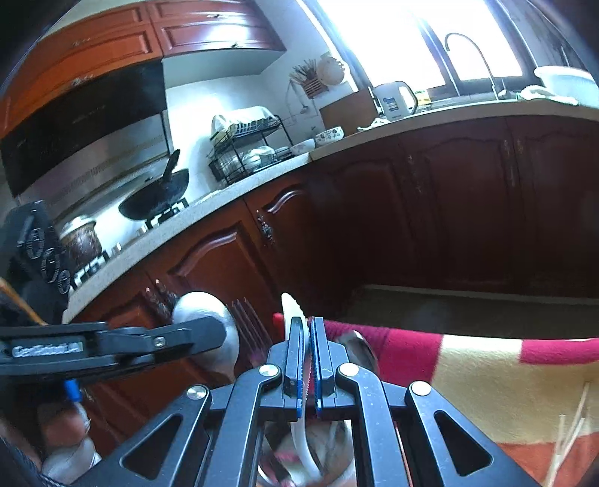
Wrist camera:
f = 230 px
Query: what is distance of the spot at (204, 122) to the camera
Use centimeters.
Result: roughly 109.3cm
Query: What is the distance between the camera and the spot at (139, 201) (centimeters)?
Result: roughly 63.7cm
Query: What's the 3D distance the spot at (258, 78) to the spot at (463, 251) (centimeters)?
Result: roughly 176.7cm
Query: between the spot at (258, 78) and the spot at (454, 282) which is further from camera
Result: the spot at (258, 78)
